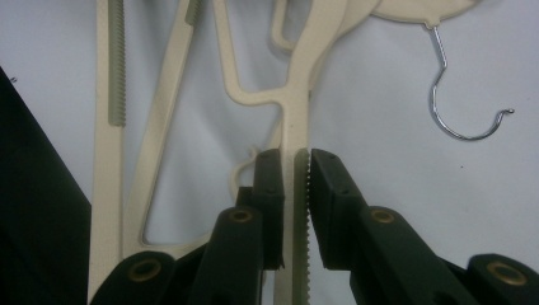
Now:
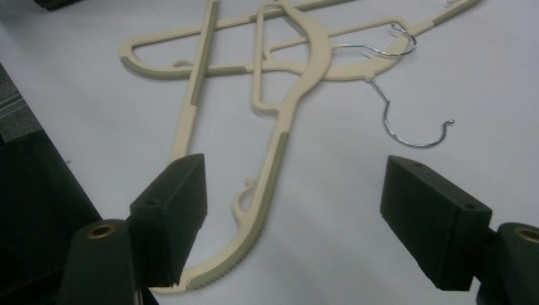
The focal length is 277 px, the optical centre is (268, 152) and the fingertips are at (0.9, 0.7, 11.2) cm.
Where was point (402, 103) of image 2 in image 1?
[461, 72]
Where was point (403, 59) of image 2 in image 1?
[484, 1]
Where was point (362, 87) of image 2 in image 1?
[420, 35]
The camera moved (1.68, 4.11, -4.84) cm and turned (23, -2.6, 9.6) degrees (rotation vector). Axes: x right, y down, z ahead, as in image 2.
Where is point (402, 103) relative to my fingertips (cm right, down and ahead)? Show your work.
Same point in image 1: (461, 72)
Lens distortion: small
With the camera's turn undone = (461, 72) rotated by (-23, 2.6, -9.6) degrees = (462, 153)
Parallax in x = 462 − 402 = 60 px
Pixels from centre = 462 − 268 = 194 px
Depth = (focal length × move right − pixels from centre × move ahead) ÷ parallax = (277 × 1.68 − 194 × (-4.84)) ÷ 60 = (465.36 − (-938.96)) ÷ 60 = 1404.32 ÷ 60 = 23.4 cm
Right of the camera = (x − centre x) × depth ÷ focal length = (402 − 268) × 23.4 ÷ 277 = 11.3 cm
Down from the camera = (y − centre y) × depth ÷ focal length = (103 − 152) × 23.4 ÷ 277 = -4.1 cm
Offset = (right, down, depth) − fingertips = (11.3, -4.1, 23.4) − (0.9, 0.7, 11.2) = (10.4, -4.8, 12.2) cm
Between the fingers? no
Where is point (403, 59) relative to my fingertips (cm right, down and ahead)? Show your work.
Same point in image 1: (484, 1)
Lens distortion: small
With the camera's turn undone = (484, 1) rotated by (-23, 2.6, -9.6) degrees = (456, 92)
Parallax in x = 456 − 403 = 53 px
Pixels from centre = 456 − 268 = 188 px
Depth = (focal length × move right − pixels from centre × move ahead) ÷ parallax = (277 × 1.68 − 188 × (-4.84)) ÷ 53 = (465.36 − (-909.92)) ÷ 53 = 1375.28 ÷ 53 = 25.9 cm
Right of the camera = (x − centre x) × depth ÷ focal length = (403 − 268) × 25.9 ÷ 277 = 12.6 cm
Down from the camera = (y − centre y) × depth ÷ focal length = (59 − 152) × 25.9 ÷ 277 = -8.7 cm
Offset = (right, down, depth) − fingertips = (12.6, -8.7, 25.9) − (0.9, 0.7, 11.2) = (11.7, -9.4, 14.7) cm
Between the fingers? no
